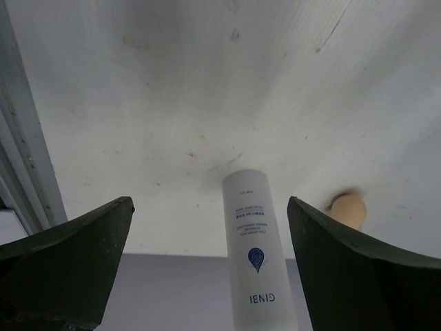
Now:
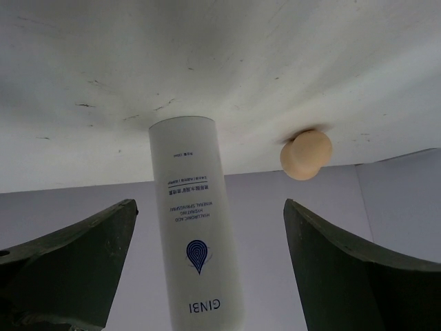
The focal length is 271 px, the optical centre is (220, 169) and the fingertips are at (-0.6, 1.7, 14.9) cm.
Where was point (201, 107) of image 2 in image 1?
[258, 163]
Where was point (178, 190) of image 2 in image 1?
[243, 214]
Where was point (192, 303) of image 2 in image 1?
[252, 295]
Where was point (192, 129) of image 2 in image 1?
[252, 177]
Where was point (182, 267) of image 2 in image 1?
[245, 268]
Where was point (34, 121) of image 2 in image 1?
[158, 167]
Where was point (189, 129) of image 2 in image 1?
[250, 177]
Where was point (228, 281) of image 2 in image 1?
[281, 283]
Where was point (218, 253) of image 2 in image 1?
[272, 260]
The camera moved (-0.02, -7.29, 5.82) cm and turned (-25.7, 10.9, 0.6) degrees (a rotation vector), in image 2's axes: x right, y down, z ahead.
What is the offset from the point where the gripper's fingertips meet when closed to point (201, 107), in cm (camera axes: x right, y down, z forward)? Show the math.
Match in image 1: (258, 163)
Lens distortion: small
Corrected for the turn = (258, 163) rotated by (25.7, -10.9, -0.6) degrees = (206, 31)
Disparity in y = 31 - 107 = -76 px
Pixels from centre = 31 - 169 = -138 px
Depth = (focal length * move down - pixels from centre * move ahead) / disparity = (271 * (-7.29) - (-138) * 5.82) / (-76) = (-1975.59 - (-803.16)) / (-76) = -1172.43 / (-76) = 15.4 cm
Right of the camera = (x - centre x) * depth / focal length = (201 - 220) * 15.4 / 271 = -1.1 cm
Down from the camera = (y - centre y) * depth / focal length = (107 - 169) * 15.4 / 271 = -3.5 cm
Offset = (right, down, depth) - fingertips = (-1.1, -3.5, 15.4) - (-0.6, 1.7, 14.9) = (-0.5, -5.2, 0.5) cm
Would the fingertips close on that exact spot? no
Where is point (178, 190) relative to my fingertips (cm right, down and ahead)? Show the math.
Match in image 1: (243, 214)
Lens distortion: small
Corrected for the turn = (243, 214) rotated by (25.7, -10.9, -0.6) degrees = (190, 89)
Disparity in y = 89 - 190 = -101 px
Pixels from centre = 89 - 169 = -80 px
Depth = (focal length * move down - pixels from centre * move ahead) / disparity = (271 * (-7.29) - (-80) * 5.82) / (-101) = (-1975.59 - (-465.6)) / (-101) = -1509.99 / (-101) = 15.0 cm
Right of the camera = (x - centre x) * depth / focal length = (178 - 220) * 15.0 / 271 = -2.3 cm
Down from the camera = (y - centre y) * depth / focal length = (190 - 169) * 15.0 / 271 = 1.2 cm
Offset = (right, down, depth) - fingertips = (-2.3, 1.2, 15.0) - (-0.6, 1.7, 14.9) = (-1.7, -0.5, 0.1) cm
Would the fingertips close on that exact spot? yes
